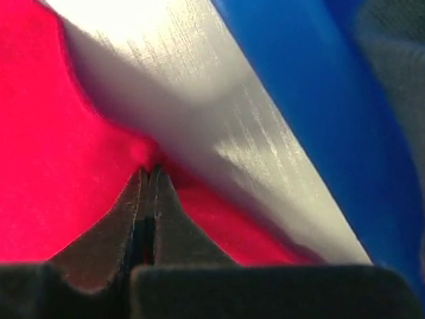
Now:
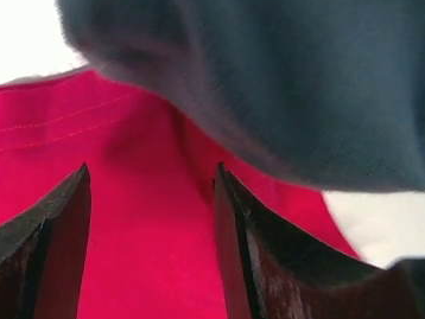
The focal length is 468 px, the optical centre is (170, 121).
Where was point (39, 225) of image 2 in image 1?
on the gripper
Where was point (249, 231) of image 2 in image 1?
on the gripper
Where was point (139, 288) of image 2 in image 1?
out of view
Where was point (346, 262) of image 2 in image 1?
on the gripper
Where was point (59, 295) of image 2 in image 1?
on the gripper
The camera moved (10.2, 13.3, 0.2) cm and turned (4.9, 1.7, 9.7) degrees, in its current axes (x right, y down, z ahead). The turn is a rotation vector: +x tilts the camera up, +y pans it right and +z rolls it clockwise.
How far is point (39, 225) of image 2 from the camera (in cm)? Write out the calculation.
In image 1: it moves with the camera, so can't triangulate
Depth ≈ 9.9 cm
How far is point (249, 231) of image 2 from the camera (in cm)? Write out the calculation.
In image 1: it moves with the camera, so can't triangulate
Depth ≈ 9.4 cm
